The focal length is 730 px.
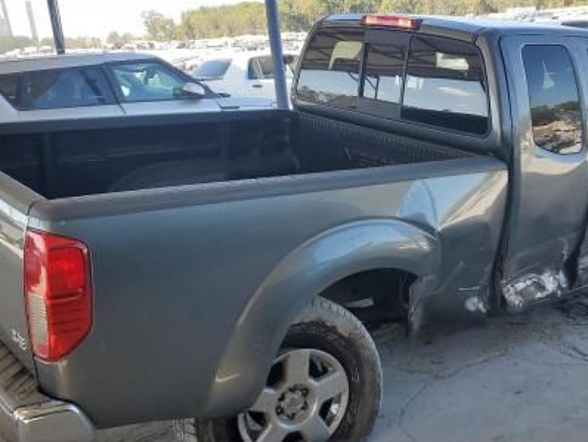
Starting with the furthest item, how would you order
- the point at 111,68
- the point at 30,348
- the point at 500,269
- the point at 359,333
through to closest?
the point at 111,68 > the point at 500,269 > the point at 359,333 > the point at 30,348

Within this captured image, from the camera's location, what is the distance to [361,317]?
3.56m

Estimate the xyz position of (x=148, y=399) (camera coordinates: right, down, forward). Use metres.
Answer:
(-0.51, 0.63, 2.62)

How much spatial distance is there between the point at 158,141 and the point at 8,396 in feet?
7.55

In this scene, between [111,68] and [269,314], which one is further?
[111,68]

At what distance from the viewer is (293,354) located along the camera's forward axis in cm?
298

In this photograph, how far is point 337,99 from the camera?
4.69 m

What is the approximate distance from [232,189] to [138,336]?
603 millimetres

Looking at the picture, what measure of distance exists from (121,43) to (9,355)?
83947mm

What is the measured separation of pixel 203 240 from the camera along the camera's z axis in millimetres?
2566

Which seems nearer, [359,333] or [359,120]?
[359,333]

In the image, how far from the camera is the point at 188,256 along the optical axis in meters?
2.54

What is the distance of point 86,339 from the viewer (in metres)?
2.45

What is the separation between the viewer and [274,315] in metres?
2.75

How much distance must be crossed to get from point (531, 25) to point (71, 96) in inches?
213

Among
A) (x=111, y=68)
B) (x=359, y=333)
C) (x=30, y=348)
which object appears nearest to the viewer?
(x=30, y=348)

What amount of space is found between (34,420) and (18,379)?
0.76 ft

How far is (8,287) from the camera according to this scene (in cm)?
262

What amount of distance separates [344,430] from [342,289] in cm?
65

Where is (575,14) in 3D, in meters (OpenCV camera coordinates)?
(19.47, -14.31, 50.31)

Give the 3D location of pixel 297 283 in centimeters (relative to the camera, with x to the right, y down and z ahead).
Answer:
(2, 24, 280)

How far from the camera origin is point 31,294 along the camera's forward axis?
243 centimetres

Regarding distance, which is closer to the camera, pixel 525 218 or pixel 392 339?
pixel 525 218
